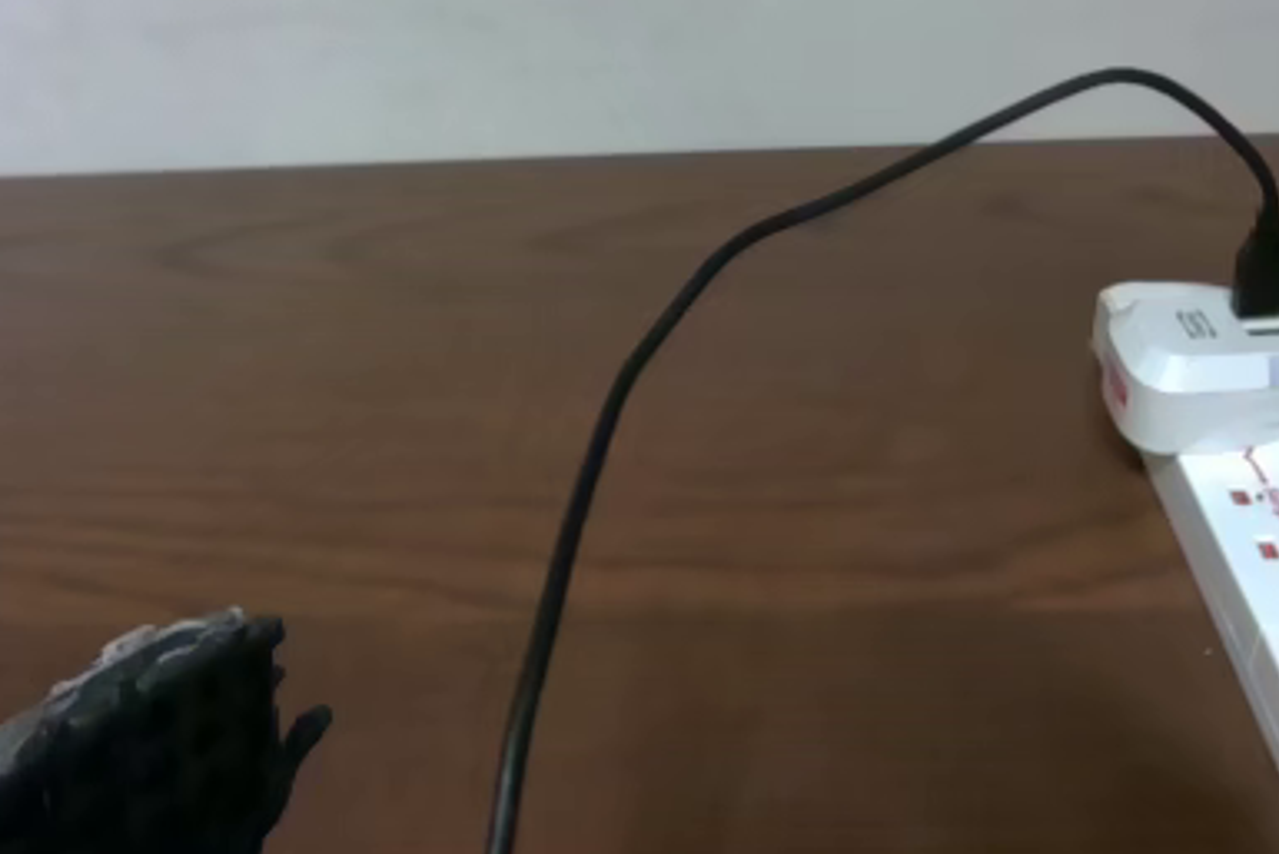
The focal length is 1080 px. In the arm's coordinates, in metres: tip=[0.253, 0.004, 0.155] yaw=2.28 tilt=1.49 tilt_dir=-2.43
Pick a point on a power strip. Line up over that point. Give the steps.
Power strip: pixel (1274, 549)
Spot straight below the gripper: below the picture
Offset right in the picture ~ 0.125 m
Offset up in the picture ~ 0.163 m
Picture right, in the arm's axes = (cos(yaw), sin(yaw)) = (cos(2.28), sin(2.28)) = (-0.651, 0.759)
Picture up, in the arm's axes = (-sin(yaw), cos(yaw)) = (-0.759, -0.651)
Move = offset right * picture right + offset up * picture up = 0.125 * (-0.651, 0.759) + 0.163 * (-0.759, -0.651) = (-0.205, -0.011) m
New position = tip + move = (0.253, 0.004) + (-0.205, -0.011) = (0.048, -0.007) m
Distance to move = sqrt((-0.205)**2 + (-0.011)**2) = 0.205 m
Already lined up (within 0.02 m)? 0.205 >= 0.02, so no
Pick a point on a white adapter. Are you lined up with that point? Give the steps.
White adapter: pixel (1210, 353)
Spot straight below the gripper: below the picture
Offset right in the picture ~ 0.119 m
Offset up in the picture ~ 0.212 m
Picture right, in the arm's axes = (cos(yaw), sin(yaw)) = (cos(2.28), sin(2.28)) = (-0.651, 0.759)
Picture up, in the arm's axes = (-sin(yaw), cos(yaw)) = (-0.759, -0.651)
Move = offset right * picture right + offset up * picture up = 0.119 * (-0.651, 0.759) + 0.212 * (-0.759, -0.651) = (-0.238, -0.048) m
New position = tip + move = (0.253, 0.004) + (-0.238, -0.048) = (0.015, -0.044) m
Distance to move = sqrt((-0.238)**2 + (-0.048)**2) = 0.243 m
Lined up (within 0.02 m)? 0.243 >= 0.02, so no
